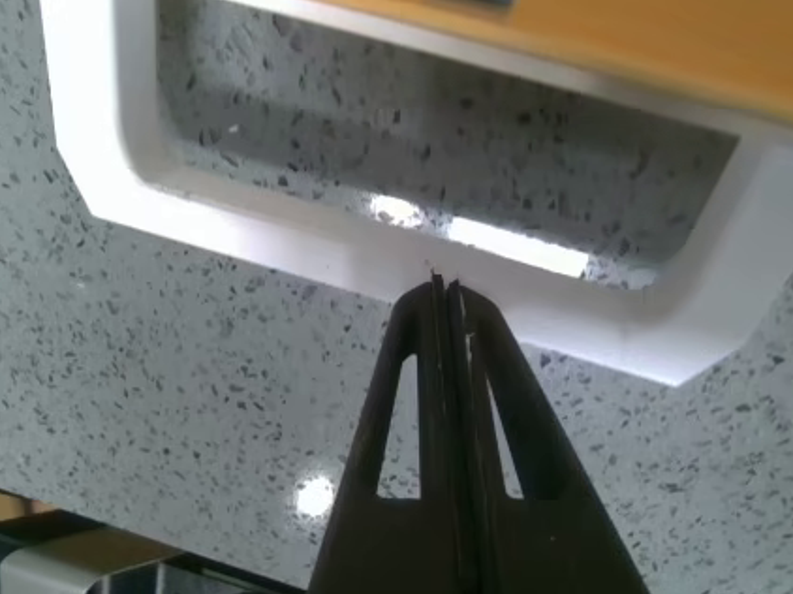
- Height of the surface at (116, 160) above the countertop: 3cm
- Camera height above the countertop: 15cm
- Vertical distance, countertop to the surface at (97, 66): 3cm
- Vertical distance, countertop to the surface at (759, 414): 0cm
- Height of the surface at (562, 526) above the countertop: 10cm
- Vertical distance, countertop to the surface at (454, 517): 10cm
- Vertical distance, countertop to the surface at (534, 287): 2cm
